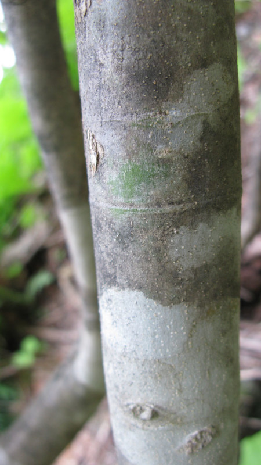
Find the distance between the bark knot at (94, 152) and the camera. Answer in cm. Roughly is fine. 24 centimetres.
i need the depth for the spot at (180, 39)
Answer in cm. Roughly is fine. It's about 23 centimetres away.
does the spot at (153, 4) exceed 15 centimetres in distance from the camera Yes
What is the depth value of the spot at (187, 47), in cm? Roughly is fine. The spot at (187, 47) sits about 23 centimetres away.
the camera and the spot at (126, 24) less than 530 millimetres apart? Yes
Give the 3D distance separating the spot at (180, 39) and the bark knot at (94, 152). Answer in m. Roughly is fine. Around 0.06 metres.
